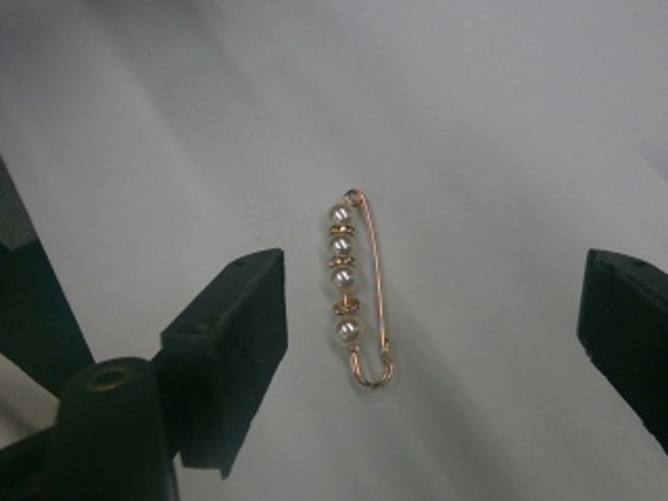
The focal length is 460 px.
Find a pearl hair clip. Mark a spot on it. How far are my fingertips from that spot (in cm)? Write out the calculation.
Where the fingertips would meet: at (427, 276), depth ≈ 11.2 cm
Pearl hair clip: at (345, 211), depth ≈ 18.2 cm
Forward = object depth - fingertip depth = 18.2 - 11.2 = 7.0 cm
Right of the fingertips ≈ -2.7 cm
Down from the fingertips ≈ -2.2 cm
Straight-line distance = √(forward² + right² + down²) = √(7.0² + (-2.7)² + (-2.2)²) = 7.8 cm
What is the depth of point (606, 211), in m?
0.184
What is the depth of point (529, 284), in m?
0.174
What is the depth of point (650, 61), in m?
0.208
